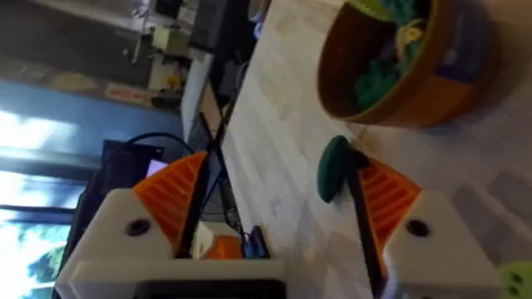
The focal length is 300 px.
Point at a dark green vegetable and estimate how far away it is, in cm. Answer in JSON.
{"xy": [334, 166], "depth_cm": 39.5}
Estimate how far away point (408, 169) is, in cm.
31.5
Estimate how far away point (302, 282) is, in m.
0.46
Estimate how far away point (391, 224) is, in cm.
15.1
